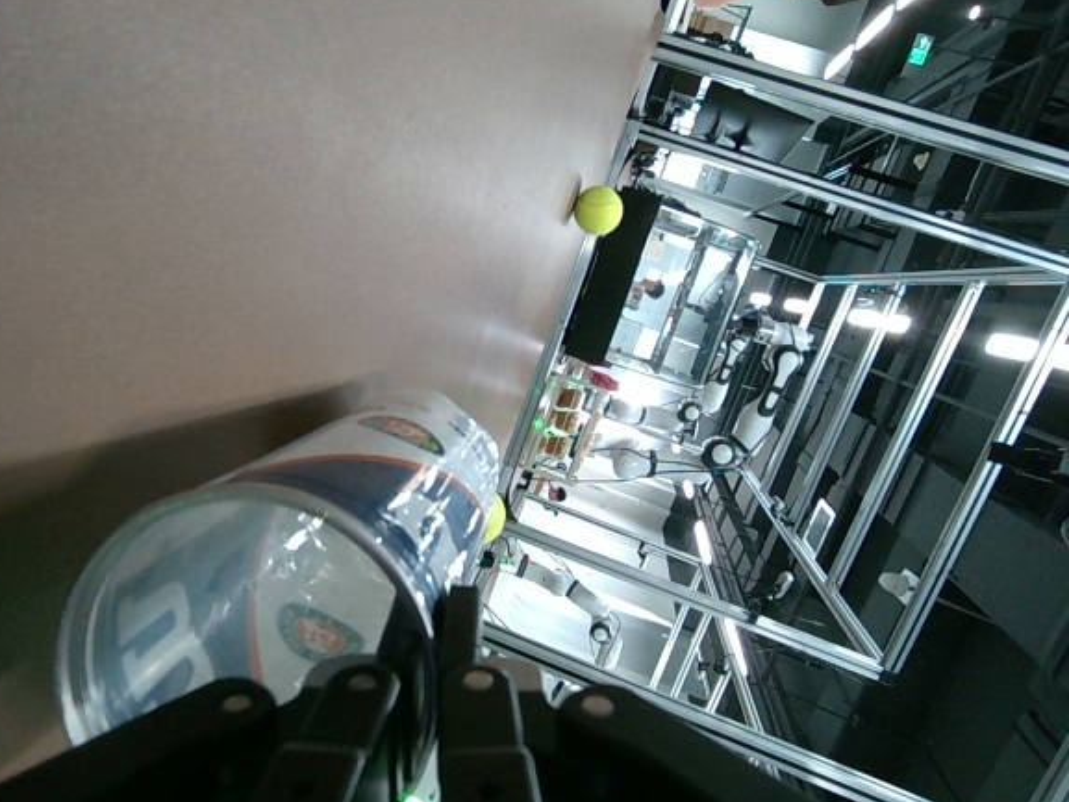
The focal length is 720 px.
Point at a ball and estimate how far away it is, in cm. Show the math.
Position in the image: (597, 206)
Opposite edges: (599, 186), (599, 236)
Apparent size = 236 - 186 = 50 px
True size ≈ 6.8 cm
Depth = focal length × true size / apparent size = 720 × 6.8 / 50 = 97.9 cm
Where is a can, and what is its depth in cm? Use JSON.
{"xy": [321, 551], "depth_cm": 21.5}
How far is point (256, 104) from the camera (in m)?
0.162
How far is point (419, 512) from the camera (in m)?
0.163
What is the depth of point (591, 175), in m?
1.099
